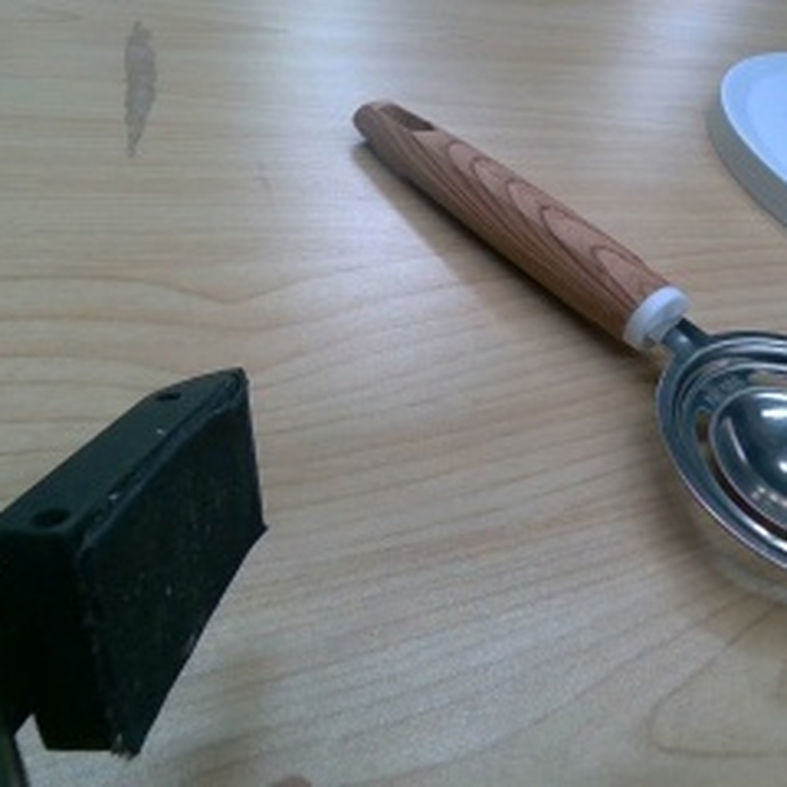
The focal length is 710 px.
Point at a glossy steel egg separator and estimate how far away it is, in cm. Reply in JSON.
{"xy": [775, 411], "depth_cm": 15.9}
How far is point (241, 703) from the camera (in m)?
0.108
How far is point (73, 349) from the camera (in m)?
0.147
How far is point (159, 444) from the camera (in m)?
0.072
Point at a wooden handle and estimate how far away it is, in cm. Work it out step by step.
Pixel: (549, 241)
Edge pixels: (495, 245), (536, 190)
Size in pixels = √((536 - 495)² + (245 - 190)²) = 69 px
Real size ≈ 1.9 cm
Distance from the camera = focal length · real size / size in pixels = 710 · 1.9 / 69 = 19.6 cm
